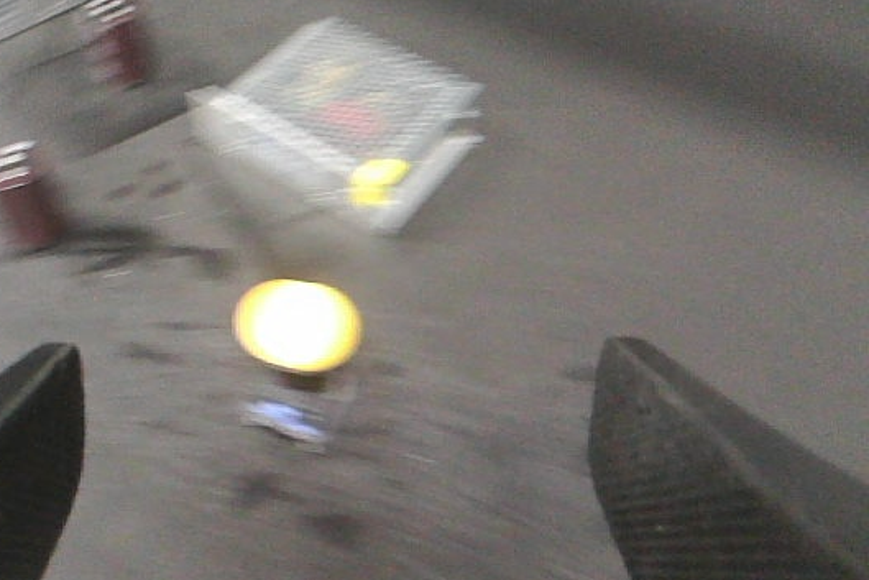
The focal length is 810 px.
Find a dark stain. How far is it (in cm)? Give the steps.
Pixel: (337, 528)
Edge pixels: (311, 530), (362, 530)
Apparent size = 362 - 311 = 51 px
Actual size ~ 2.1 cm
Depth = focal length * actual size / apparent size = 810 * 2.1 / 51 = 33.4 cm
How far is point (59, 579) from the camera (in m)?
0.32
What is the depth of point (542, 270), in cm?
42.7
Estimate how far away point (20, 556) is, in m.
0.10
